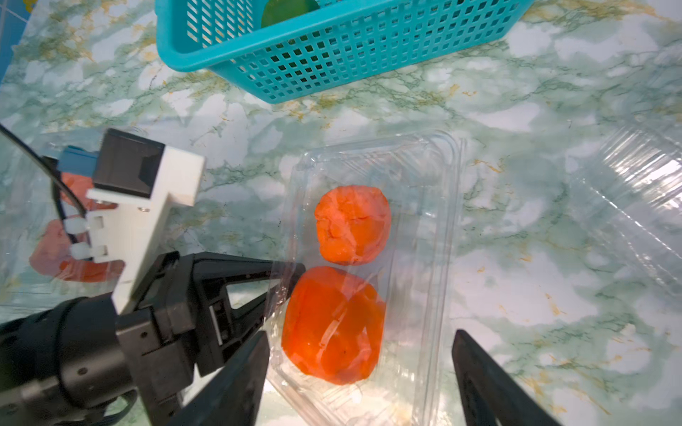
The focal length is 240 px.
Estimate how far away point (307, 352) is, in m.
0.151
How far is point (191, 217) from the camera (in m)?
0.278
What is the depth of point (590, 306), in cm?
19.6
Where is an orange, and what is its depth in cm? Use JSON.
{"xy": [332, 332], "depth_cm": 15.4}
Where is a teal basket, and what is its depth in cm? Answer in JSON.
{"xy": [356, 39], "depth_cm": 20.7}
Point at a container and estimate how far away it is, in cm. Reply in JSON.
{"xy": [410, 166], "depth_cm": 24.8}
